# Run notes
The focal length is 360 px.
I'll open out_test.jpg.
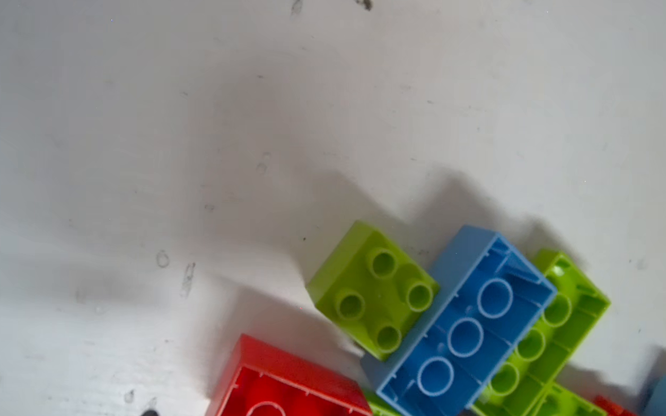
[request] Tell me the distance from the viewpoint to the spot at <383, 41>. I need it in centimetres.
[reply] 13.1 cm
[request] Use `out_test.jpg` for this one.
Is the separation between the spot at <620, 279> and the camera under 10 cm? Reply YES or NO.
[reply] NO
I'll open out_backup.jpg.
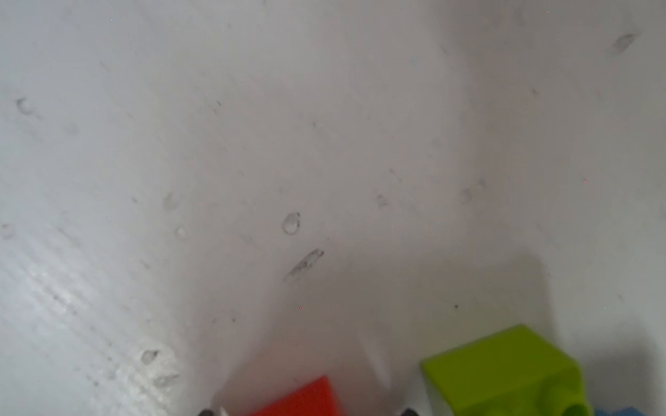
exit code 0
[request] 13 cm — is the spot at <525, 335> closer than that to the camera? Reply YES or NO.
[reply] YES
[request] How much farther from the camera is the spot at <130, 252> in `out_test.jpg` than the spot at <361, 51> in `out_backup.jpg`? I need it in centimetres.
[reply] 3.1 cm
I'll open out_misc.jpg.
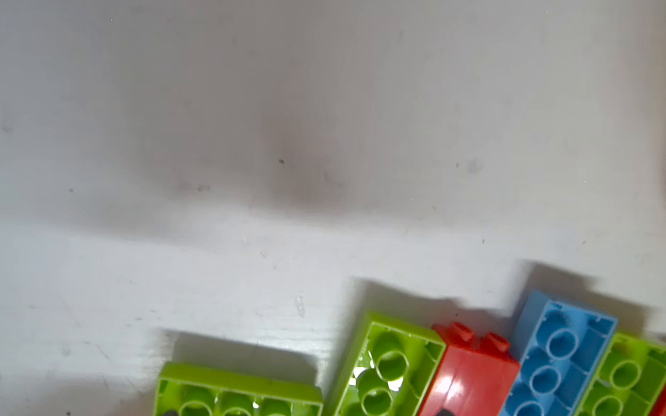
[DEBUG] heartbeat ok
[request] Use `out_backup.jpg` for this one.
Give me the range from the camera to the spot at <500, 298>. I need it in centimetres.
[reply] 10.2 cm
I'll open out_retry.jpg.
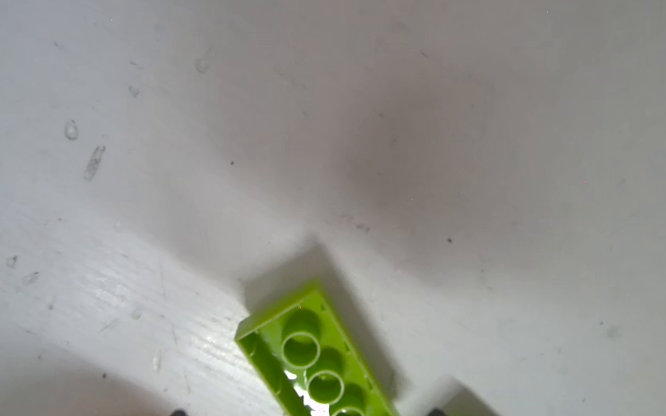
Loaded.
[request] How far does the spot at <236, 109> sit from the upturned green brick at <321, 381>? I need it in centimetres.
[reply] 9.0 cm
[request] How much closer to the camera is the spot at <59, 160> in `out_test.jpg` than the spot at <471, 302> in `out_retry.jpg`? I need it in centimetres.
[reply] 2.2 cm
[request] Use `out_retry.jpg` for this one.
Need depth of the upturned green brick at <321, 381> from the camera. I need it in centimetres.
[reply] 12.3 cm
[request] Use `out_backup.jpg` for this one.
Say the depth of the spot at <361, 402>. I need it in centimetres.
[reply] 9.9 cm
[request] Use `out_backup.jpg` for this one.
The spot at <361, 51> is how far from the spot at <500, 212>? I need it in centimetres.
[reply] 5.3 cm
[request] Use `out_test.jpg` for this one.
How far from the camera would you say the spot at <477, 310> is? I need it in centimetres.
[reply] 12.9 cm
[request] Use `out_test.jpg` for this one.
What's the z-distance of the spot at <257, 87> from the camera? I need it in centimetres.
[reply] 12.2 cm
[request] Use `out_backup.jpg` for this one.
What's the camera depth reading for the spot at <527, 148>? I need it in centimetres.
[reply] 9.6 cm
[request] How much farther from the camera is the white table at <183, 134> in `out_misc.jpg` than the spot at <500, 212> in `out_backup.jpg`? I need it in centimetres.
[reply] 2.7 cm
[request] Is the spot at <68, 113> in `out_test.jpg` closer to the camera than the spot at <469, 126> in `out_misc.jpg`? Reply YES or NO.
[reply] YES
